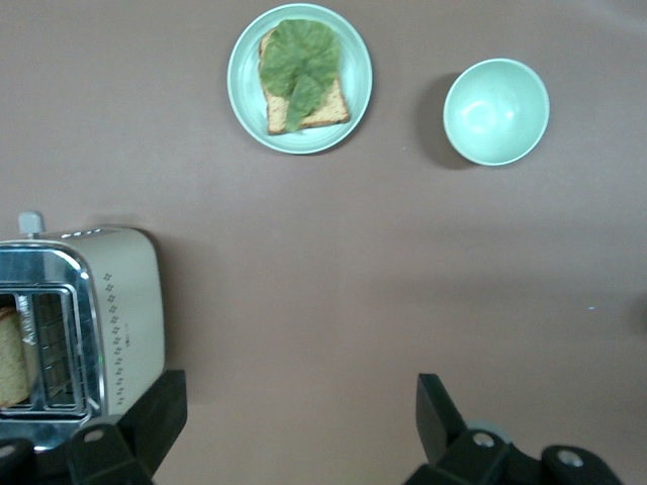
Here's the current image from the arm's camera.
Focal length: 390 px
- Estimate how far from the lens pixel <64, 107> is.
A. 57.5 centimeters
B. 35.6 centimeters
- A.
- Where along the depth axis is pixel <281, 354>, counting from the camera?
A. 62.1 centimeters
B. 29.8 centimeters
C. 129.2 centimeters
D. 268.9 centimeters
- A.
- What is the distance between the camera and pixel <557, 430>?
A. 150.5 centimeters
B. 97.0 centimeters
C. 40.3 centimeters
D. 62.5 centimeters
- D.
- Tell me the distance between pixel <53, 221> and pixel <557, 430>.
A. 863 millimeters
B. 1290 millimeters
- A.
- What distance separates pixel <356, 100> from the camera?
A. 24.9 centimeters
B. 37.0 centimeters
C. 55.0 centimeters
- C.
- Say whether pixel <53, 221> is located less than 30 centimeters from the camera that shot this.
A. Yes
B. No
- B.
